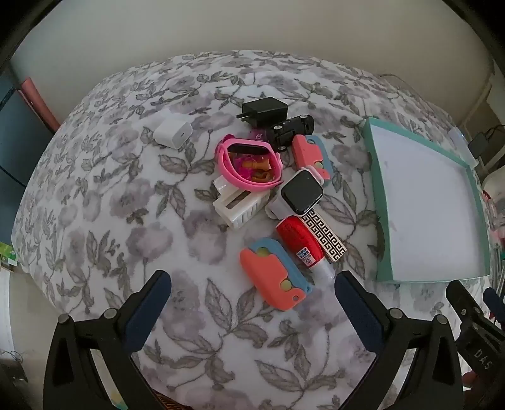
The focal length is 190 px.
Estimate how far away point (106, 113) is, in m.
0.318
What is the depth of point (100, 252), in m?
0.196
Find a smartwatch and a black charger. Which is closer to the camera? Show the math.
Smartwatch: at (300, 192), depth ≈ 16.6 cm
Black charger: at (262, 113), depth ≈ 21.8 cm
Depths: 16.6 < 21.8
Answer: smartwatch
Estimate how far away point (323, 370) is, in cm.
14.0
